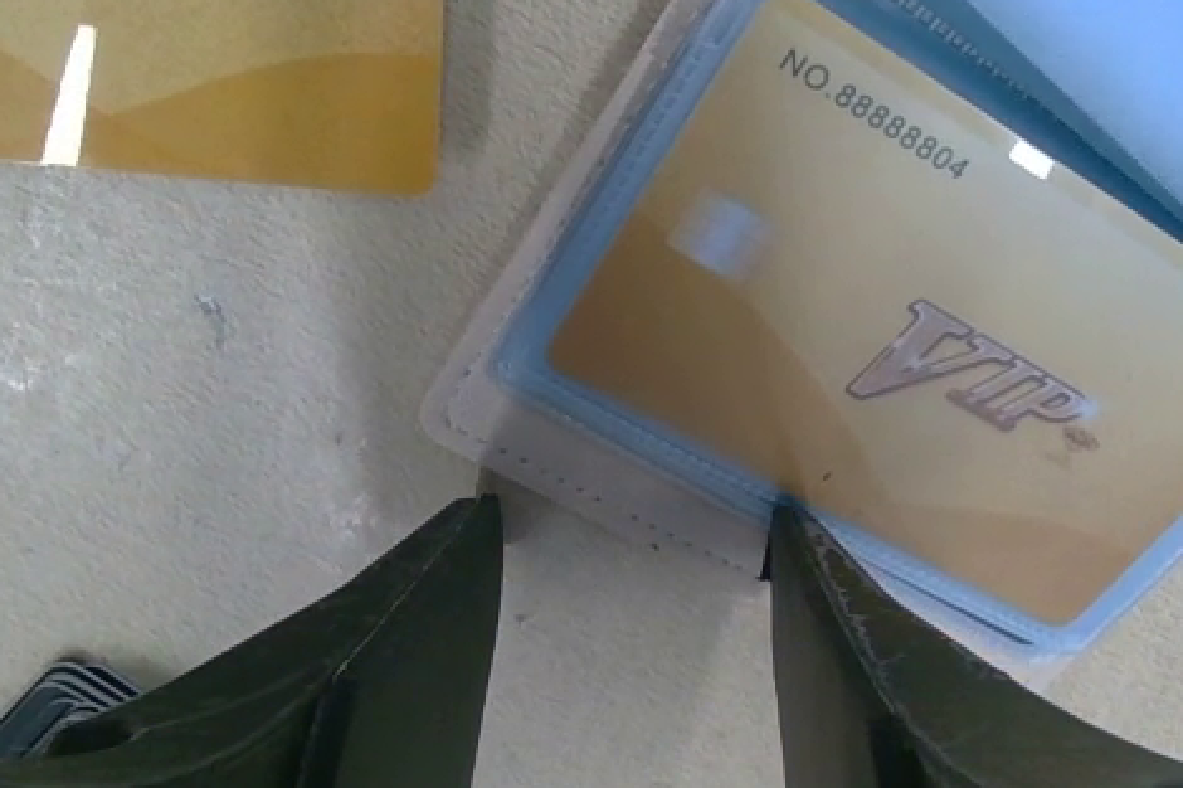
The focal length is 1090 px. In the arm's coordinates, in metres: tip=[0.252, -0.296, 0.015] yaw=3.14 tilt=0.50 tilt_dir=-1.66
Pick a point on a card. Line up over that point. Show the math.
Card: pixel (884, 308)
Spot straight below the gripper: (633, 507)
Gap right in the image ~ 0.031 m
Gap up in the image ~ 0.033 m
Image right, in the arm's axes = (cos(yaw), sin(yaw)) = (cos(3.14), sin(3.14)) = (-1.000, 0.002)
Image up, in the arm's axes = (-sin(yaw), cos(yaw)) = (-0.002, -1.000)
Move = gap right * image right + gap up * image up = 0.031 * (-1.000, 0.002) + 0.033 * (-0.002, -1.000) = (-0.031, -0.033) m
Target = tip + move = (0.252, -0.296) + (-0.031, -0.033) = (0.221, -0.329) m
Distance to move = sqrt((-0.031)**2 + (-0.033)**2) = 0.045 m
Lined up already (within 0.02 m)? 0.045 >= 0.02, so no
